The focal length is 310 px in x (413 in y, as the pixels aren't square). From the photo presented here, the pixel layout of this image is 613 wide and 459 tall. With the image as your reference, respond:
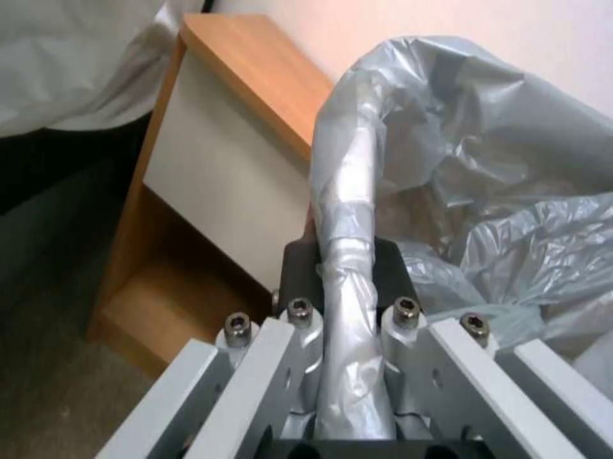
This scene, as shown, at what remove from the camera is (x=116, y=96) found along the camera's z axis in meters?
0.375

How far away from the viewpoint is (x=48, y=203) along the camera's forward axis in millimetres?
498

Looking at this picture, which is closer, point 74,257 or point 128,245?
point 128,245

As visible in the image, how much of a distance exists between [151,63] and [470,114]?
427 millimetres

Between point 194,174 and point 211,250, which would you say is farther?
point 211,250

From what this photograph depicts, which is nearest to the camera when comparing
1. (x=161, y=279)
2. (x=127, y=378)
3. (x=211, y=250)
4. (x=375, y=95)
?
(x=375, y=95)

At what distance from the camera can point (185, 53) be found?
321 mm

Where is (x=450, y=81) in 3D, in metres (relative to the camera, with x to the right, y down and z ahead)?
(0.052, -0.041, 0.113)

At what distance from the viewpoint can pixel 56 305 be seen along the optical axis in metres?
0.509

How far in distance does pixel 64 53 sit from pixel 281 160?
19.9 centimetres

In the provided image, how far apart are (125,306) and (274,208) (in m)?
0.321

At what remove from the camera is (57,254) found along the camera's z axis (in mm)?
549

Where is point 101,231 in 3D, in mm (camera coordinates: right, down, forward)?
(-413, 1, 618)

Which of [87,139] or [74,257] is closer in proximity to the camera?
[87,139]

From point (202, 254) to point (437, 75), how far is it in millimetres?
635

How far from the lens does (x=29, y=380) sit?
1.438ft

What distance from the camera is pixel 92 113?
0.346 m

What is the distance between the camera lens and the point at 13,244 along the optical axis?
0.445 m

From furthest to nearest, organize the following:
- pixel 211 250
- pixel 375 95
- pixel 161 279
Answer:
pixel 211 250 → pixel 161 279 → pixel 375 95

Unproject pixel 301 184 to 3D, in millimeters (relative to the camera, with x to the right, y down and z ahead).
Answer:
(-7, -39, 355)

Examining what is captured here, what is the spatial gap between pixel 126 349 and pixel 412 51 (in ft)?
1.856

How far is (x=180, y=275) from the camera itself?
2.003 ft

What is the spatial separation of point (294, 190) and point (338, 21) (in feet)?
1.148
